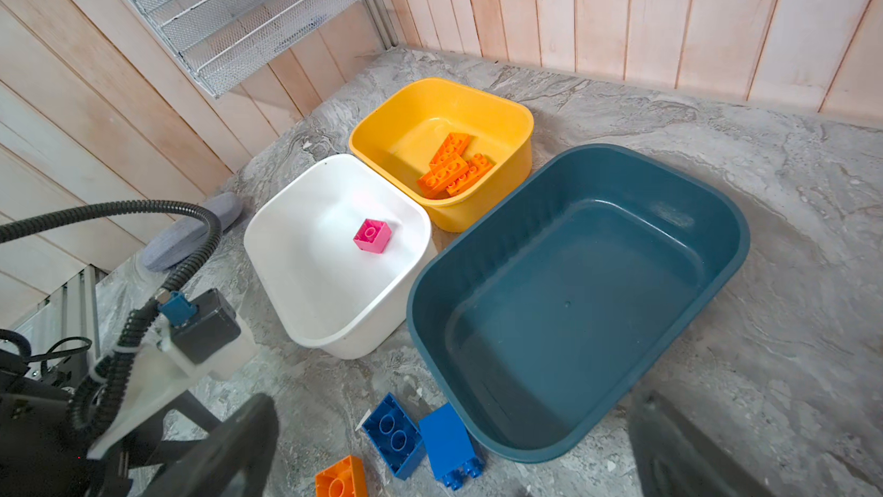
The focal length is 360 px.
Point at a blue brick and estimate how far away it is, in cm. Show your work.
Location: (391, 430)
Edge pixels: (377, 449), (414, 424)
Size in the image = √((414 − 377)² + (449 − 424)²) = 45 px
True size ≈ 3.4 cm
Distance from the camera = focal length × true size / size in the image = 360 × 3.4 / 45 = 27.2 cm
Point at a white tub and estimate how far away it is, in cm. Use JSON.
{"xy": [338, 290], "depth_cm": 41.7}
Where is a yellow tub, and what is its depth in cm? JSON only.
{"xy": [398, 138], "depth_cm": 55.5}
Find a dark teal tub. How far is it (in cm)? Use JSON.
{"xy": [548, 308], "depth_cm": 32.0}
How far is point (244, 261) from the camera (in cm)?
50.9
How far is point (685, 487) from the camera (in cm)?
7.5
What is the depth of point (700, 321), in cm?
28.0
